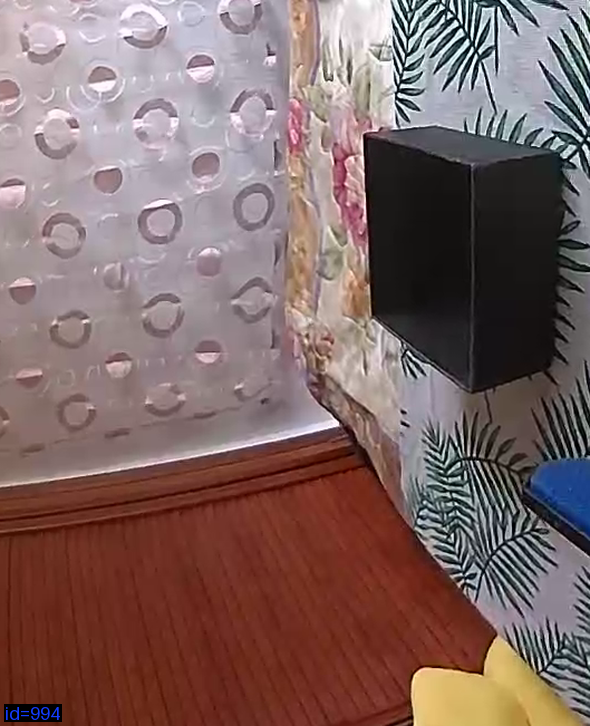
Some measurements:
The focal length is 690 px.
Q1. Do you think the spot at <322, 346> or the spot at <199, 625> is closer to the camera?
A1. The nearer to the camera, of the spot at <322, 346> and the spot at <199, 625>, is the spot at <199, 625>.

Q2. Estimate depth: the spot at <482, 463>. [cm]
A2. The picture puts the spot at <482, 463> at a depth of 48.9 centimeters.

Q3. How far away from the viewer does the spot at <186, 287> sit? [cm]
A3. The depth at the spot at <186, 287> is 233.0 centimeters.

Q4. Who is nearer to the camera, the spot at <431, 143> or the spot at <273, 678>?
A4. Measured from the camera, the closer of the spot at <431, 143> and the spot at <273, 678> is the spot at <431, 143>.

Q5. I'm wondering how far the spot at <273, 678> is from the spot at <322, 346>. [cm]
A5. Going straight from the spot at <322, 346> to the spot at <273, 678> covers 75.1 centimeters.

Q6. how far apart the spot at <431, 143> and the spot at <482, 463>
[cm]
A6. The estimated distance from the spot at <482, 463> to the spot at <431, 143> is 24.1 centimeters.

